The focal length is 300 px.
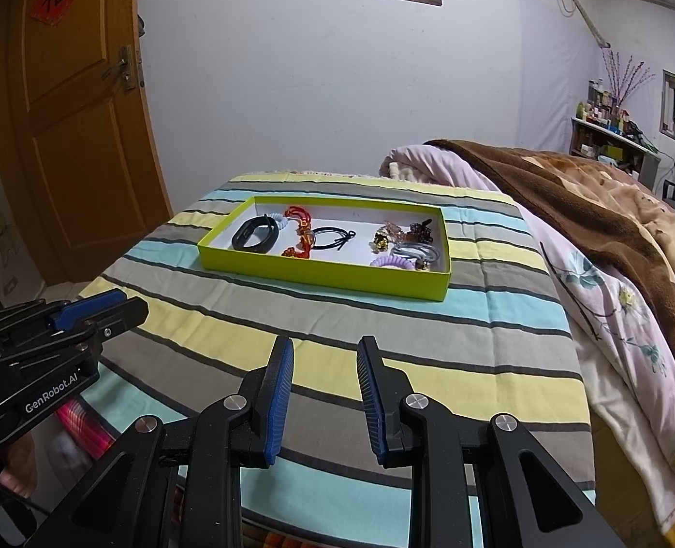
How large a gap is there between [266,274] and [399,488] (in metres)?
0.24

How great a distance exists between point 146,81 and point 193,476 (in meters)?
1.60

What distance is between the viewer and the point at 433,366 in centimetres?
22.1

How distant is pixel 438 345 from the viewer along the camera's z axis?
23.7 centimetres

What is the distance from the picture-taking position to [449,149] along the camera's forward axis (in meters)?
0.73

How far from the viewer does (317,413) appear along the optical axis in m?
0.19

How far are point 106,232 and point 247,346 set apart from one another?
4.169 feet

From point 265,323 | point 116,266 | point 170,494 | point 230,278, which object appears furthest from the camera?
point 116,266

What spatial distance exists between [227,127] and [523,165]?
4.074 feet

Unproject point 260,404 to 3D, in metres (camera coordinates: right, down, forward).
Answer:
(-0.022, 0.038, 0.079)

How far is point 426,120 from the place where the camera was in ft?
4.55

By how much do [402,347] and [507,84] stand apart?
1.88 m

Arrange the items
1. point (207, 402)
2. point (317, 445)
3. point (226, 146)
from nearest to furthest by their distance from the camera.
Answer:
point (317, 445), point (207, 402), point (226, 146)

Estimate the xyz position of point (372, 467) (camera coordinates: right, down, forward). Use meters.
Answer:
(0.023, 0.121, 0.158)

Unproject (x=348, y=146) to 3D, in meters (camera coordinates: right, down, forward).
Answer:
(0.062, -0.642, 1.405)

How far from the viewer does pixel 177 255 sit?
14.24 inches

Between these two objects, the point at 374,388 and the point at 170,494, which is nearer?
the point at 170,494

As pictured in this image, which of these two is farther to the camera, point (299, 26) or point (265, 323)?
point (299, 26)

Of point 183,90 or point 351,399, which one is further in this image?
point 183,90

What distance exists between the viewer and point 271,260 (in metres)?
0.30

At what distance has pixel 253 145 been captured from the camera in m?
1.31

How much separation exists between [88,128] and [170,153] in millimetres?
499

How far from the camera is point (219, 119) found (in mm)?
1191
